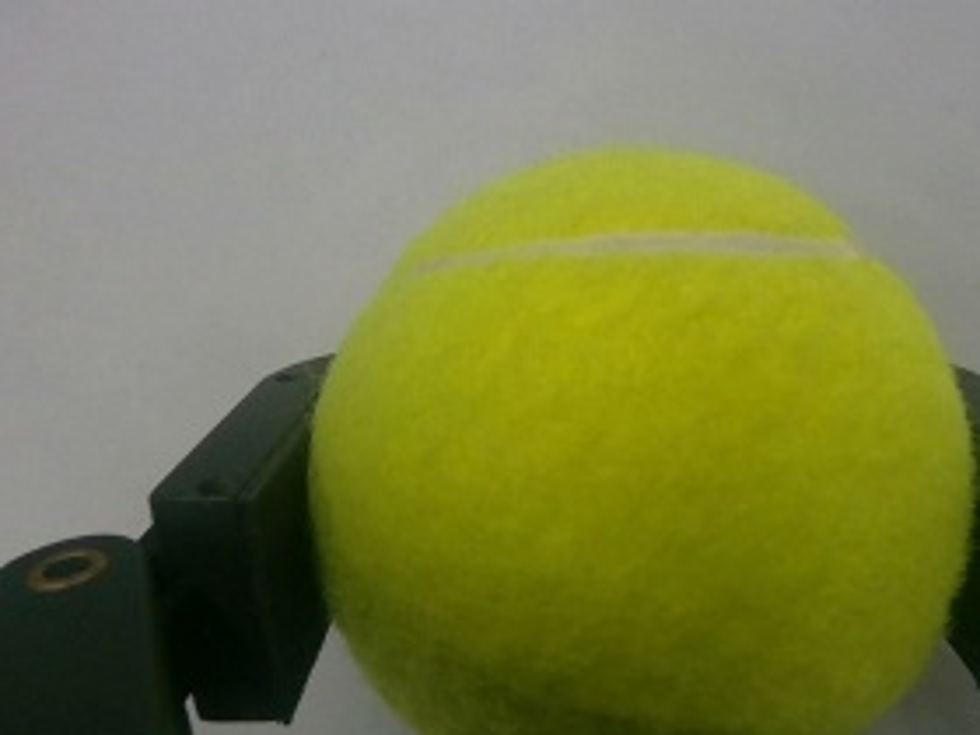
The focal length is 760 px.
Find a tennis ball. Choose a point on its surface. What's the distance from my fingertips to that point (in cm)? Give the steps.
Where the fingertips would meet: at (618, 478), depth ~ 11.2 cm
Tennis ball: at (638, 491), depth ~ 5.9 cm
Forward = object depth - fingertip depth = 5.9 - 11.2 = -5.3 cm
Right of the fingertips ~ -0.3 cm
Down from the fingertips ~ -0.3 cm
Total distance = sqrt(forward**2 + right**2 + down**2) = sqrt((-5.3)**2 + (-0.3)**2 + (-0.3)**2) = 5.3 cm
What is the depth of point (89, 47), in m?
0.167
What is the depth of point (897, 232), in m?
0.119
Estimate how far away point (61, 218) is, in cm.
15.6
